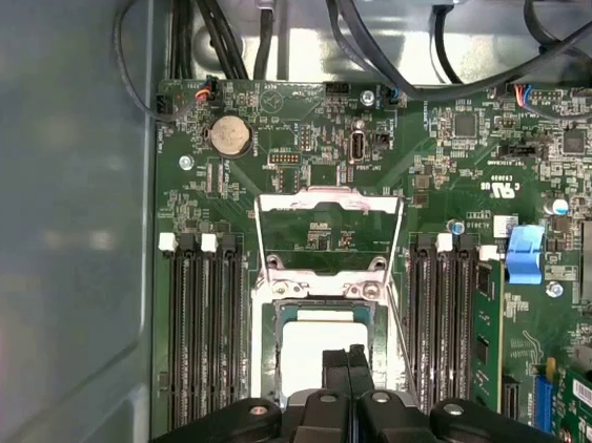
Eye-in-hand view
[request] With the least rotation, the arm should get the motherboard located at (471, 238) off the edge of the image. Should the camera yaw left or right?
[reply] Left
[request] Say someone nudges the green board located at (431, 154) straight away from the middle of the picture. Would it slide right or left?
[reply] Right
